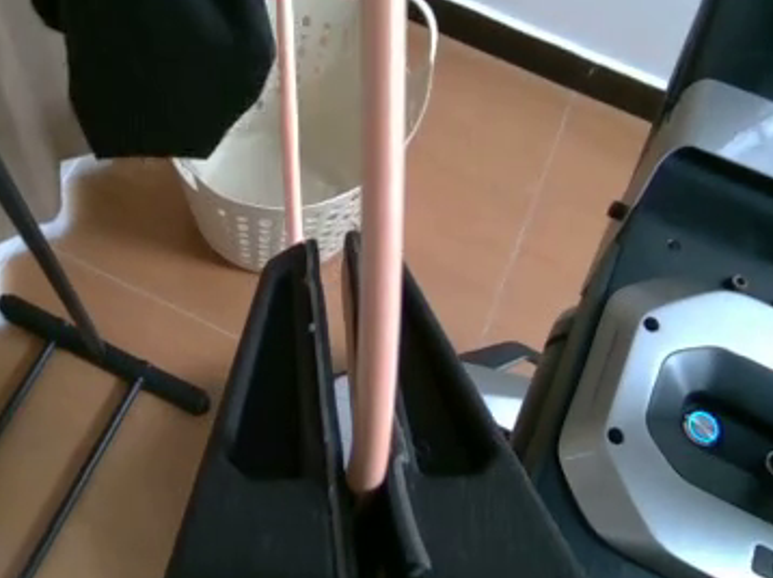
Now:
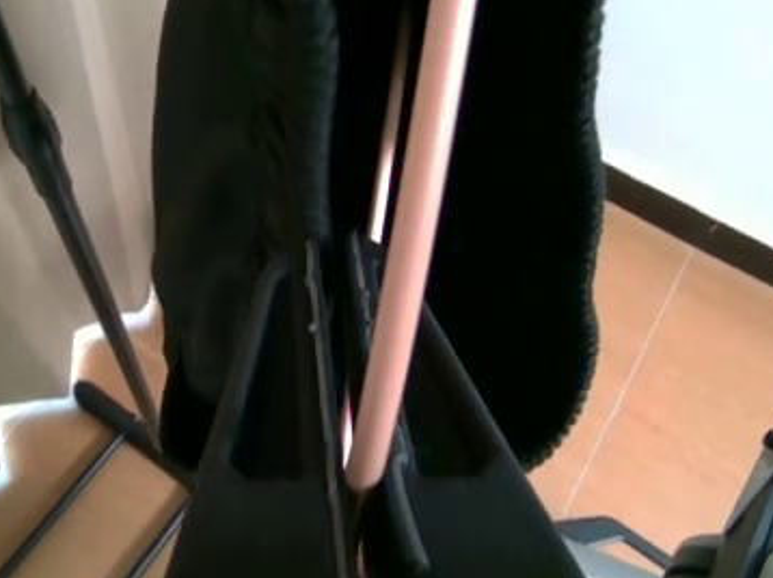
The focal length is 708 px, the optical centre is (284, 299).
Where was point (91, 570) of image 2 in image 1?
[47, 472]
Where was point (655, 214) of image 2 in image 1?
[539, 65]
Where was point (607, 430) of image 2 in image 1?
[511, 271]
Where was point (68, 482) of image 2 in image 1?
[8, 395]
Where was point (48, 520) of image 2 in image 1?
out of view
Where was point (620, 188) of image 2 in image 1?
[507, 42]
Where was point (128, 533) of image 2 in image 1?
[76, 433]
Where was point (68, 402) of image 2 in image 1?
out of view
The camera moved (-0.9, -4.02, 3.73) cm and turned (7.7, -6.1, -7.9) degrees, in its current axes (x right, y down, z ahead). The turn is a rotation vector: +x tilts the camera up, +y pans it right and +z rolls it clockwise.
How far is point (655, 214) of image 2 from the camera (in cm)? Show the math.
Match in image 1: (539, 65)
Lens distortion: small
Corrected for the turn = (539, 65) rotated by (-7.7, 6.1, 7.9) degrees = (642, 201)
Shift in x = 642 − 655 = -13 px
Pixels from centre = 642 − 284 = 358 px
Depth = (focal length × move right − pixels from centre × move ahead) / shift = (708 × (-0.9) − 358 × 3.73) / (-13) = (-637.2 − 1335.34) / (-13) = -1972.54 / (-13) = 151.7 cm
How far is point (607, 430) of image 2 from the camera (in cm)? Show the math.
Match in image 1: (511, 271)
Lens distortion: small
Corrected for the turn = (511, 271) rotated by (-7.7, 6.1, 7.9) degrees = (594, 405)
Shift in y = 405 − 430 = -25 px
Pixels from centre = 405 − 299 = 106 px
Depth = (focal length × move down − pixels from centre × move ahead) / shift = (708 × (-4.02) − 106 × 3.73) / (-25) = (-2846.16 − 395.38) / (-25) = -3241.54 / (-25) = 129.7 cm
